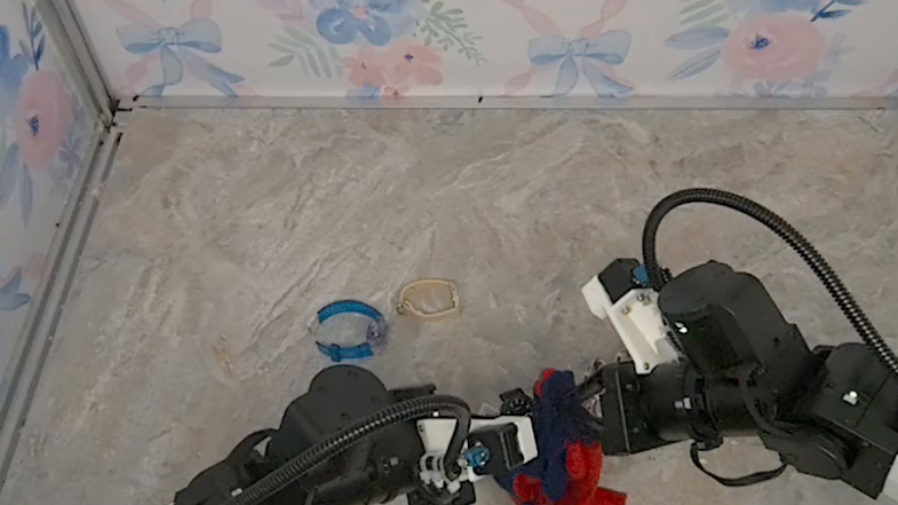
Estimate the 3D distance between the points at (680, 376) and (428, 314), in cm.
42.8
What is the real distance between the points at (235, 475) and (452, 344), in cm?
42.0
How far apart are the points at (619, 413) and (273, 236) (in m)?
0.59
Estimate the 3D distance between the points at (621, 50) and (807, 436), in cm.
76.6
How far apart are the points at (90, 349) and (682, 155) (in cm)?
79.7
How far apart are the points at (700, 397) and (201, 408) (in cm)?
57.2
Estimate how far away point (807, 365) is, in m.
0.58
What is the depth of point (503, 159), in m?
1.18
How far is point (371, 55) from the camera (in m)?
1.21
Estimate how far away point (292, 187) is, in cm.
114.0
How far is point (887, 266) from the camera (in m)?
1.07
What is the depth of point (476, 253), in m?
1.07
